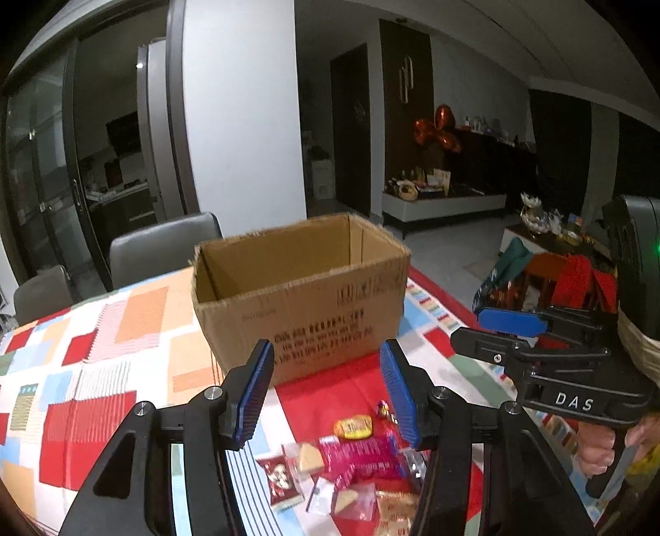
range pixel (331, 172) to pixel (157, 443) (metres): 3.69
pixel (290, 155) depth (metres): 1.25
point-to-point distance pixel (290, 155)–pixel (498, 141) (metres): 3.06
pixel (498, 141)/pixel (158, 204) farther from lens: pixel (498, 141)
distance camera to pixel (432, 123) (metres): 2.13
